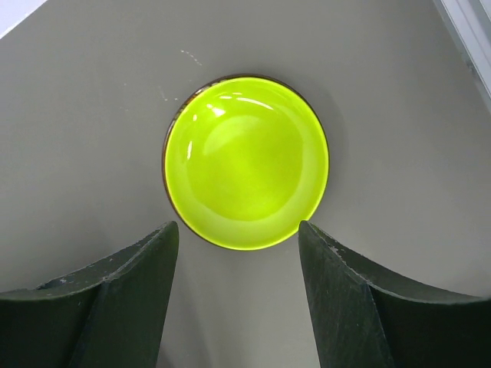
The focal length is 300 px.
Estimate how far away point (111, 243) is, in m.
0.344
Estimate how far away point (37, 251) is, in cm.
37.9
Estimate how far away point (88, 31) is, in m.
0.344
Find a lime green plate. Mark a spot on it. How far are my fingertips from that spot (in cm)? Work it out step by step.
Where the fingertips would meet: at (237, 227), depth ~ 14.9 cm
Lime green plate: at (246, 160), depth ~ 28.2 cm
Ahead = object depth - fingertip depth = 28.2 - 14.9 = 13.3 cm
Right of the fingertips ~ 0.5 cm
Down from the fingertips ~ -4.4 cm
Straight-line distance = sqrt(ahead**2 + right**2 + down**2) = sqrt(13.3**2 + 0.5**2 + (-4.4)**2) = 14.0 cm
